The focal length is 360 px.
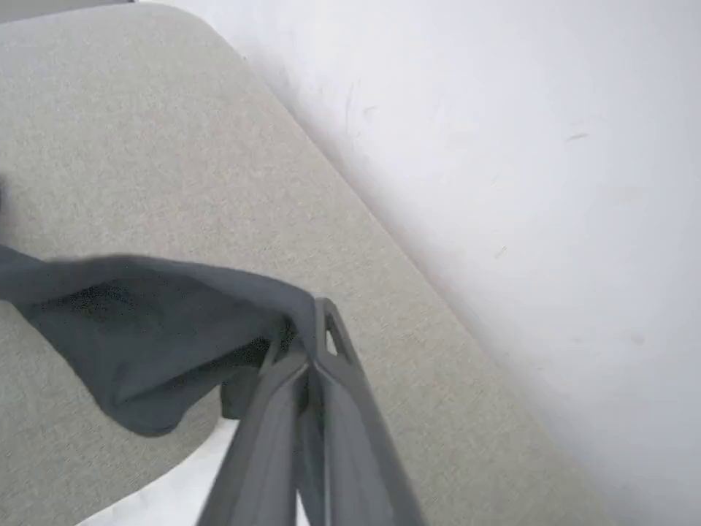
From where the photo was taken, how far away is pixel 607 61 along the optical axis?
0.240m

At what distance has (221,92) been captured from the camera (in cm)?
37.6

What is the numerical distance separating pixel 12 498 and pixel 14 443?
0.028 metres

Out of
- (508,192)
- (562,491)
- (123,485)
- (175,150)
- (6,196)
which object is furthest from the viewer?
(508,192)

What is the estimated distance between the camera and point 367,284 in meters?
0.305

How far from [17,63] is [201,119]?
0.632ft

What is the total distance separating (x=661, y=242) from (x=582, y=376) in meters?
0.156

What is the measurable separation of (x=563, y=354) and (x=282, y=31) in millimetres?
530

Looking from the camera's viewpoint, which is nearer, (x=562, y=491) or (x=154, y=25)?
(x=562, y=491)

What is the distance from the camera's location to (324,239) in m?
0.313

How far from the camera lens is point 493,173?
34.1cm

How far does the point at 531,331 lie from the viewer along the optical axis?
0.382m

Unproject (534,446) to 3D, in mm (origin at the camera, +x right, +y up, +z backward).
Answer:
(139, -139, -284)

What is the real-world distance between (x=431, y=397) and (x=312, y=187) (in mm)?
208

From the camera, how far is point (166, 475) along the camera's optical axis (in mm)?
189

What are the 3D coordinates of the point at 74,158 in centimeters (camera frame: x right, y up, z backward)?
(-22.7, 8.7, -27.1)

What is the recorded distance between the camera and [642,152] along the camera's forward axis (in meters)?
0.248

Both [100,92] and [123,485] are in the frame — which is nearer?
[123,485]

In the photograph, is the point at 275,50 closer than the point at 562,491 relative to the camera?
No

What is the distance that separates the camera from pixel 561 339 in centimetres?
36.0

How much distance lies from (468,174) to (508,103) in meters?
0.076

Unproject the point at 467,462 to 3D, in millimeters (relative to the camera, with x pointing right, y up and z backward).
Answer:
(80, -137, -256)

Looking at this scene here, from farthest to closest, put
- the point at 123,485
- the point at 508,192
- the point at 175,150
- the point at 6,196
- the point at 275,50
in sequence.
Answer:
the point at 275,50
the point at 508,192
the point at 175,150
the point at 6,196
the point at 123,485
